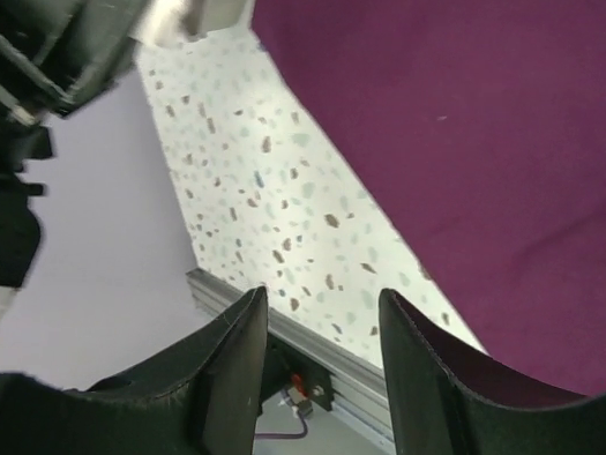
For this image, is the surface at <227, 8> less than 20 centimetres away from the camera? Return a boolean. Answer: false
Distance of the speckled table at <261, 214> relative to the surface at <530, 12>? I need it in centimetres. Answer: 37.8 centimetres
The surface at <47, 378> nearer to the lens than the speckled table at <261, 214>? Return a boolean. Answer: false
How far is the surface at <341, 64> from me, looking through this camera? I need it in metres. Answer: 0.362 metres
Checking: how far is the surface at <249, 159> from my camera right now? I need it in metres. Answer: 0.534 metres
